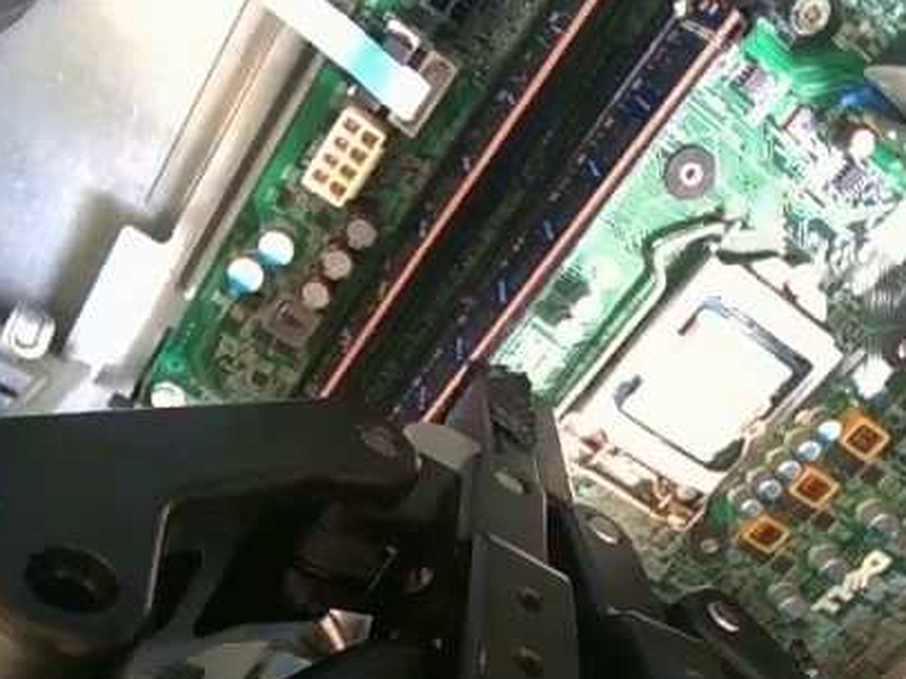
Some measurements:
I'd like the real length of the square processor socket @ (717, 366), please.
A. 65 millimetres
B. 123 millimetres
A.
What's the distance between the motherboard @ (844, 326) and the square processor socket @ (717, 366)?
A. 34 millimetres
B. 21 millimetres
A.
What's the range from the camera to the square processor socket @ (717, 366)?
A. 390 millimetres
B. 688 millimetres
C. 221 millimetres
C.
